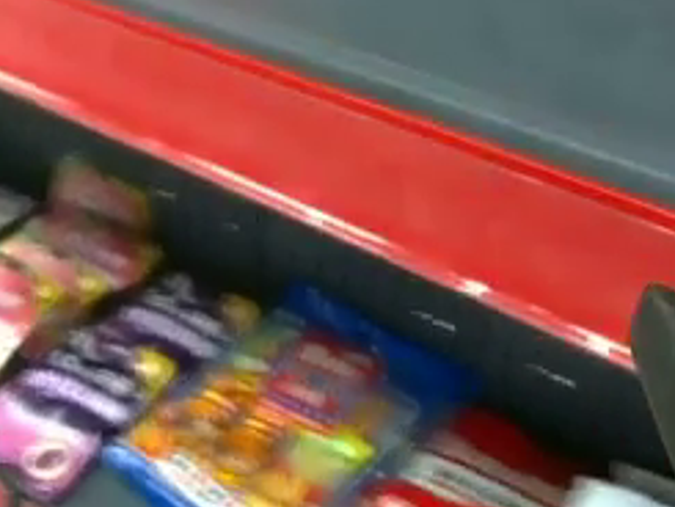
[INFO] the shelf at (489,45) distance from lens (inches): 11.9
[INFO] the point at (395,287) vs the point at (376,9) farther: point at (395,287)
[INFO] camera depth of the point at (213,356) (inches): 28.9
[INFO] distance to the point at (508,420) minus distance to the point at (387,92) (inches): 17.9
